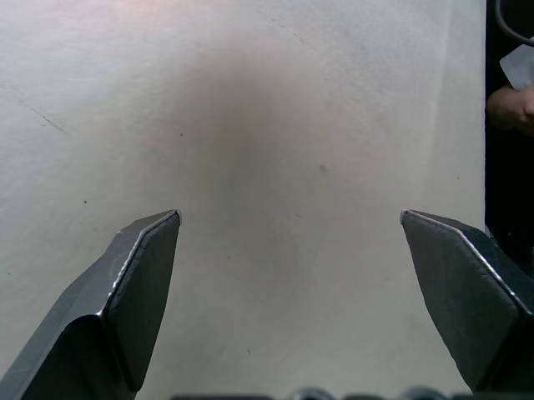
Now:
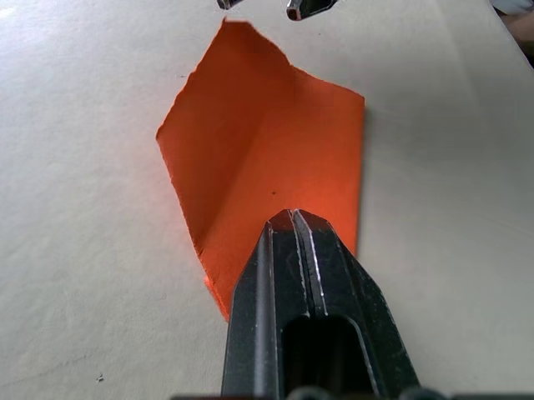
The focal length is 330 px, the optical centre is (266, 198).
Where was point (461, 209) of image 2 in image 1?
[383, 158]
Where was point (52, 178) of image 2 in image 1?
[162, 43]
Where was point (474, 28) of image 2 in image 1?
[450, 70]
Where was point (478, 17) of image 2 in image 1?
[457, 65]
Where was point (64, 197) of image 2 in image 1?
[168, 55]
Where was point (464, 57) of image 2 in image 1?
[433, 84]
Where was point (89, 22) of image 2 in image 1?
out of view
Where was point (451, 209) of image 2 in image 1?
[378, 156]
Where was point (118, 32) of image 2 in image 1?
out of view
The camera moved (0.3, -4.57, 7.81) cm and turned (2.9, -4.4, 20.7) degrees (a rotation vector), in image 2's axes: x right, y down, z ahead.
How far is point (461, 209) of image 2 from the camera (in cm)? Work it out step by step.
In image 1: (383, 158)
Lens distortion: small
With the camera's turn undone = (383, 158) rotated by (-2.9, 4.4, -20.7) degrees = (391, 130)
Parallax in y = 130 − 209 = -79 px
Pixels from centre = 130 − 198 = -68 px
Depth = (focal length × move down − pixels from centre × move ahead) ÷ parallax = (330 × (-4.57) − (-68) × 7.81) ÷ (-79) = (-1508.1 − (-531.08)) ÷ (-79) = -977.02 ÷ (-79) = 12.4 cm
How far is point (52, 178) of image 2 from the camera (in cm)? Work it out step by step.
In image 1: (162, 43)
Lens distortion: small
With the camera's turn undone = (162, 43) rotated by (-2.9, 4.4, -20.7) degrees = (148, 106)
Parallax in x = 148 − 52 = 96 px
Pixels from centre = 148 − 266 = -118 px
Depth = (focal length × move right − pixels from centre × move ahead) ÷ parallax = (330 × 0.3 − (-118) × 7.81) ÷ 96 = (99 − (-921.58)) ÷ 96 = 1020.58 ÷ 96 = 10.6 cm
